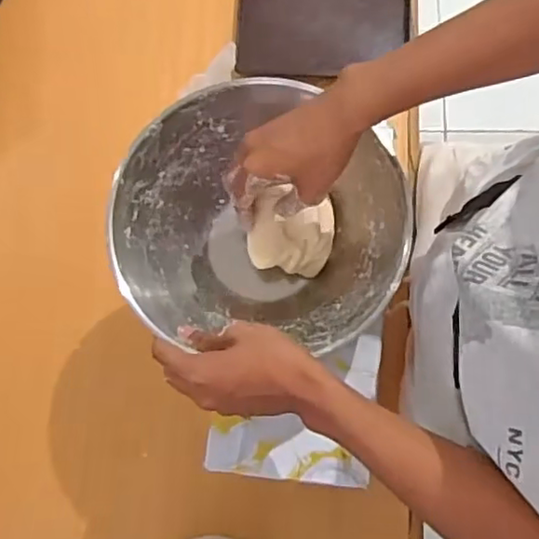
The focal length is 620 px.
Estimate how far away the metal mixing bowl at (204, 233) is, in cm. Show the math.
Edges: (106, 215), (413, 215)
Actual size ≈ 29.6 cm
Size in the image = 413 - 106 = 307 px
Depth = focal length · actual size / size in the image = 620 · 29.6 / 307 = 59.8 cm
